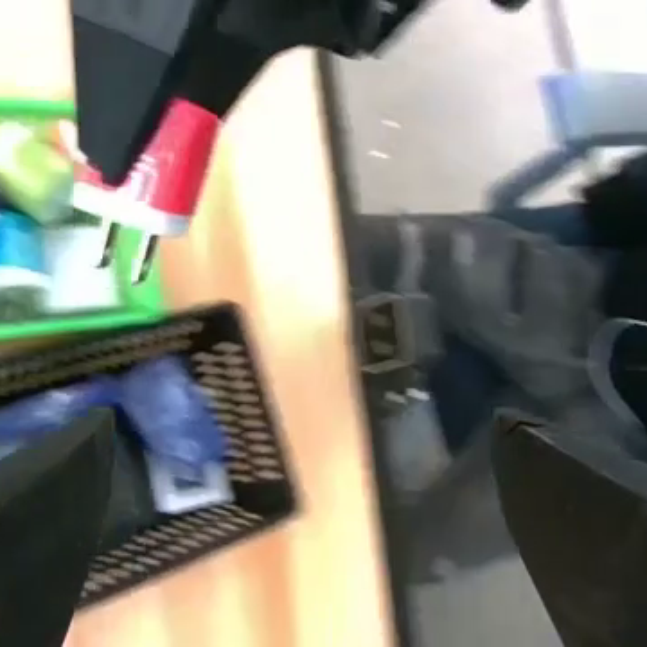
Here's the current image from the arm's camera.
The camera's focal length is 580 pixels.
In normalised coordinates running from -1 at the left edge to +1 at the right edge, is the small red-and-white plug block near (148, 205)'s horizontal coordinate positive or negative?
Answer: Negative
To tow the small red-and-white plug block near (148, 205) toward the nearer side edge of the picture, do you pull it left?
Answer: Yes
